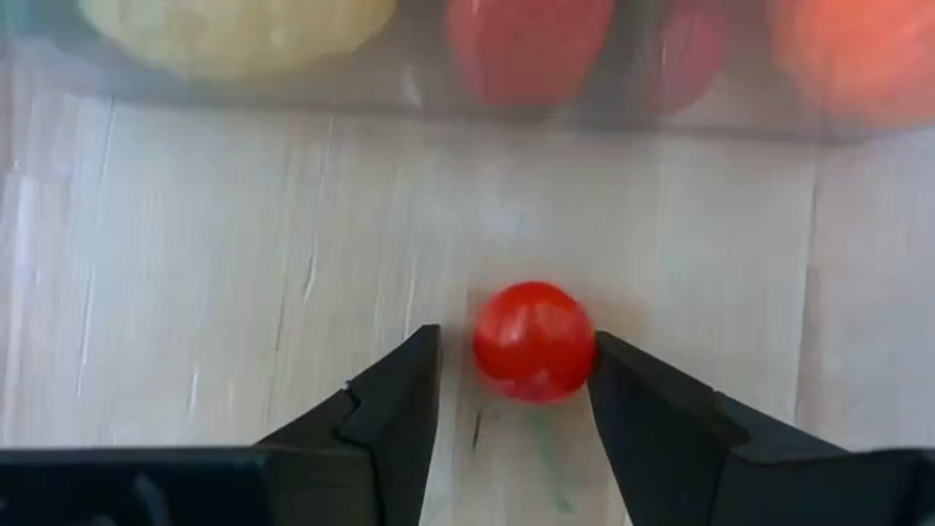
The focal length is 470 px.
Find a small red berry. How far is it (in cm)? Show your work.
Location: (533, 339)
Endpoints: (533, 281), (533, 401)
Size in the image = 401 - 281 = 120 px
True size ≈ 2.4 cm
Distance from the camera = focal length · true size / size in the image = 470 · 2.4 / 120 = 9.4 cm
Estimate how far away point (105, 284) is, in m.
0.098
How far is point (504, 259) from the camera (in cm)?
10.7
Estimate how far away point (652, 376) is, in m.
0.080
